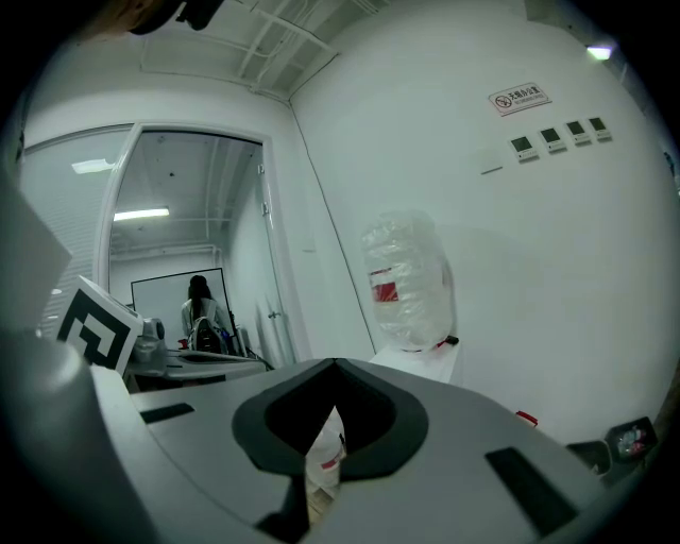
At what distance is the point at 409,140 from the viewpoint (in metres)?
0.555

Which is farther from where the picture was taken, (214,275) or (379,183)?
(214,275)

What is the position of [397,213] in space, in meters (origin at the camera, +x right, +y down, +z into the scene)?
(0.184, -0.193, 0.471)

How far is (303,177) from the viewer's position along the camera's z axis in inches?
41.99

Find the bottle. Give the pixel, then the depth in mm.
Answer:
[409,282], 436 mm

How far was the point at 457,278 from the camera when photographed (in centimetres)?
52.8

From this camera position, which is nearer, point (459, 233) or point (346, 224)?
point (459, 233)

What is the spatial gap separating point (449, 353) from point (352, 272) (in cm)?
59.0

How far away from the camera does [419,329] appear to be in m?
0.434

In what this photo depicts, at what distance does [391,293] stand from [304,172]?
1075 mm

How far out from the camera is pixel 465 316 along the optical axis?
512 mm

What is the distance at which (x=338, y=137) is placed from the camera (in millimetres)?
805

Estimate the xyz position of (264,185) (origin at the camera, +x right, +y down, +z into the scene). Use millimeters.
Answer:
(-503, -595, 936)

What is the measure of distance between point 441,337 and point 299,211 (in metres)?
1.028

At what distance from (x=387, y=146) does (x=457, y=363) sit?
96.3 cm

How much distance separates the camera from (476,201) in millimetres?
442

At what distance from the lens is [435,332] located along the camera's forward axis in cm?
43.0

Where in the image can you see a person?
(201,313)

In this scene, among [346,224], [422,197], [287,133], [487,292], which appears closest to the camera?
[487,292]
